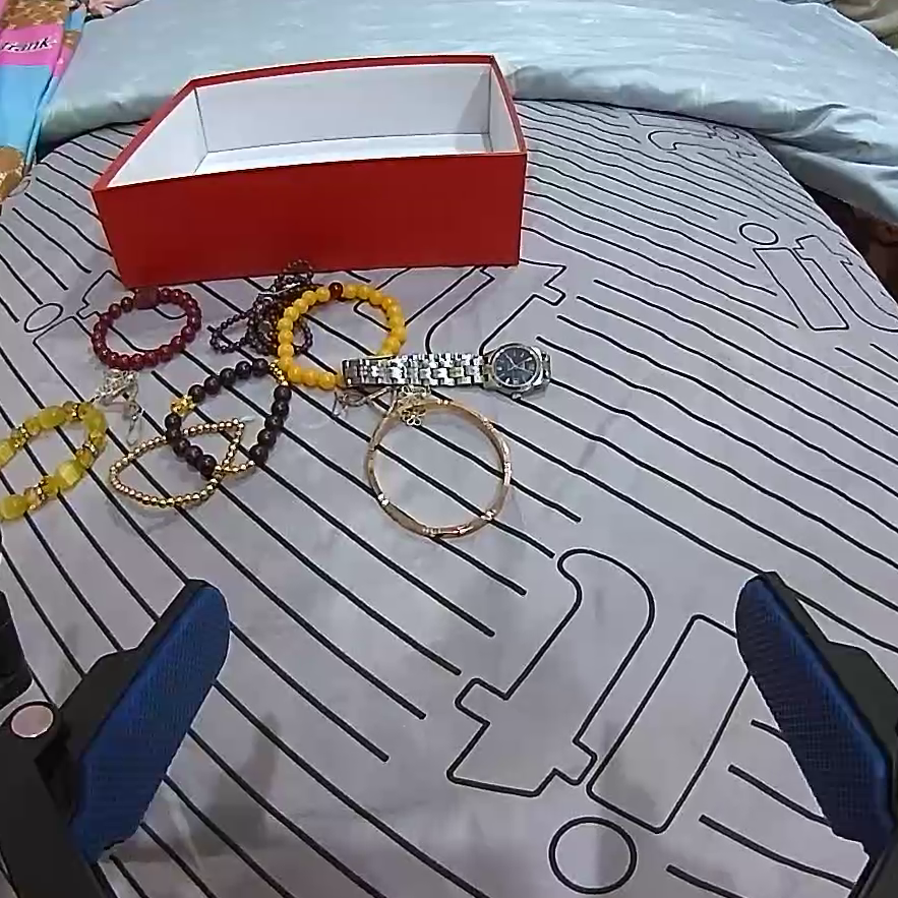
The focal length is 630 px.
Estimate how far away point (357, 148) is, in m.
0.43
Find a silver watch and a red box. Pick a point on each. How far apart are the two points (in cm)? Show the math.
Silver watch: pixel (517, 367), depth ≈ 27.6 cm
Red box: pixel (364, 161), depth ≈ 27.8 cm
Difference in the image plane ≈ 12.1 cm
Depth difference = 27.8 - 27.6 = 0.2 cm
Distance = √(difference in the image plane² + depth difference²) = √(12.1² + 0.2²) = 12.1 cm
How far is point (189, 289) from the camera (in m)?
0.32
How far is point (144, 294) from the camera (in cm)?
30.8
